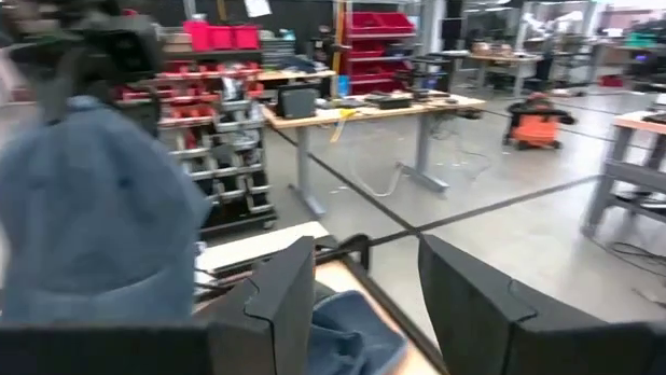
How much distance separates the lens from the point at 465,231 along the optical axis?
2596 millimetres

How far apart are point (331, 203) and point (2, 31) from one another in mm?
2781

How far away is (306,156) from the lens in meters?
2.90

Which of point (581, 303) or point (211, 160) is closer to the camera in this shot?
point (581, 303)

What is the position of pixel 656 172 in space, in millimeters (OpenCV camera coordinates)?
(1916, -86, 2050)

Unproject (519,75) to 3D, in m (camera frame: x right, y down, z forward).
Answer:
(3.273, -1.952, 6.082)

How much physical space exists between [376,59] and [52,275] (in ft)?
19.45

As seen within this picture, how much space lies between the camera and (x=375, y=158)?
13.298 feet

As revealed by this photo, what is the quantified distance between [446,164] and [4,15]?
386.7 centimetres

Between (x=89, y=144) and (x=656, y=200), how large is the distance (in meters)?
3.12

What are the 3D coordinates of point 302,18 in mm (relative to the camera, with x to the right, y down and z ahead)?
(-470, -2576, 5314)

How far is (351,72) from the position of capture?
18.669 feet

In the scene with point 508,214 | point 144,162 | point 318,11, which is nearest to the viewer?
point 144,162

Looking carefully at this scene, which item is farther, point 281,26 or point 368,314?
point 281,26

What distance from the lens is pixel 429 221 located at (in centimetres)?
273.3

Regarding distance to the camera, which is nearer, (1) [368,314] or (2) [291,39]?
(1) [368,314]

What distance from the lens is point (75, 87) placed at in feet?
0.97

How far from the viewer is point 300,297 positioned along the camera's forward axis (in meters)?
0.08

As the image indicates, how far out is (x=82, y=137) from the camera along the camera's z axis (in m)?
0.28

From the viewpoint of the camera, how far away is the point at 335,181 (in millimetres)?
3450

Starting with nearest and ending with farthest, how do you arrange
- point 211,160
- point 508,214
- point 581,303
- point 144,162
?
point 144,162
point 581,303
point 211,160
point 508,214

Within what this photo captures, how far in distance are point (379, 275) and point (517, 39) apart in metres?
5.56

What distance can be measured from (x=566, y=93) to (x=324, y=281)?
273.90 inches
